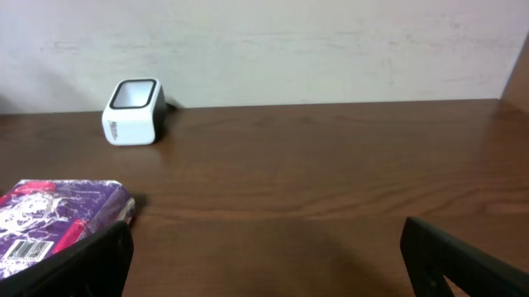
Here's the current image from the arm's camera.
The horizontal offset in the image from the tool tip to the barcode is 0.198m left.
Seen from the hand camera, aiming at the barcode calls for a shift down.
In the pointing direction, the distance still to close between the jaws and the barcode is 0.093m.
